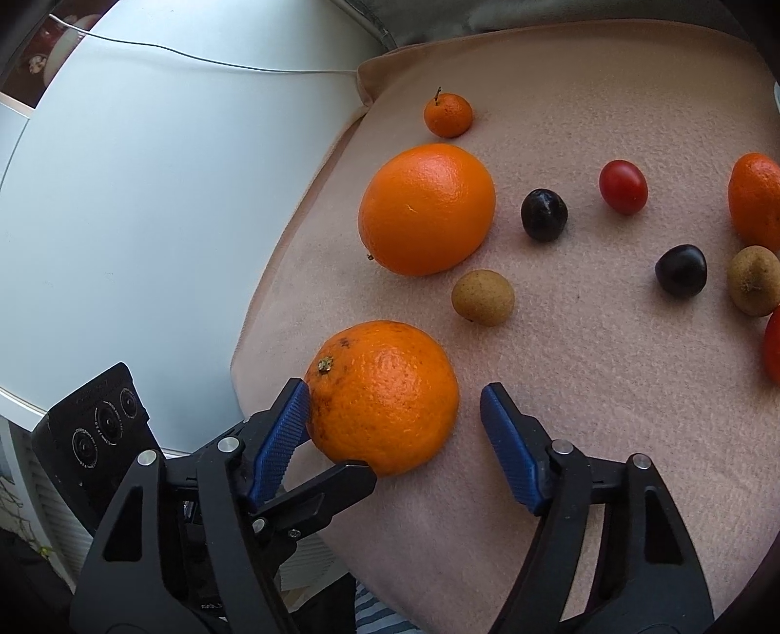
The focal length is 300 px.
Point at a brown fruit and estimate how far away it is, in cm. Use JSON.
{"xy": [483, 296], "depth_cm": 11.9}
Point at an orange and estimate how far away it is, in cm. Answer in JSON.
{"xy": [383, 384], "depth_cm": 10.6}
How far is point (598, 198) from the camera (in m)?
0.11
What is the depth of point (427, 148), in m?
0.13
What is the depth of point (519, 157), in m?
0.15
